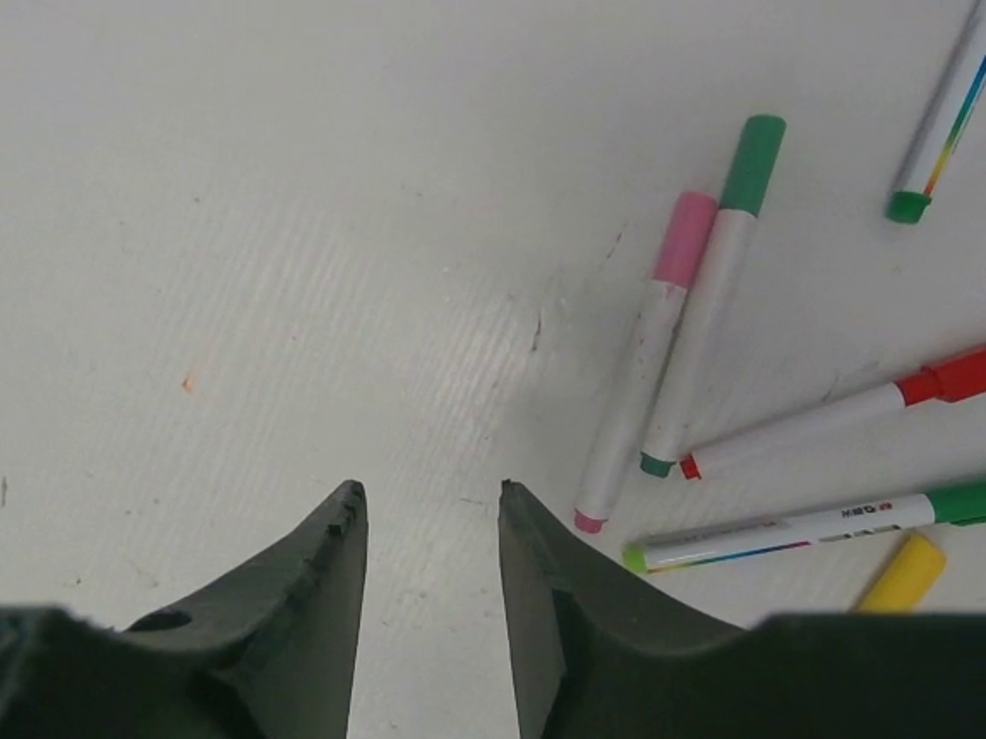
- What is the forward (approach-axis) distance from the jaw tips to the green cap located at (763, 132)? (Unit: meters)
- 0.12 m
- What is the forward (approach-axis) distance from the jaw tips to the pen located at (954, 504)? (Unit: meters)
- 0.03 m
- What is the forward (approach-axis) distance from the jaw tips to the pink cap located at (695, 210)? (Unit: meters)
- 0.11 m
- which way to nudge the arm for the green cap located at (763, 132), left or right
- right
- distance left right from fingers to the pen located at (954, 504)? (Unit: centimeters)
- right by 17 cm
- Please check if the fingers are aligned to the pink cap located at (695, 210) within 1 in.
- no
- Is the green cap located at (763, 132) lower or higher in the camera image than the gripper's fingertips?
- higher
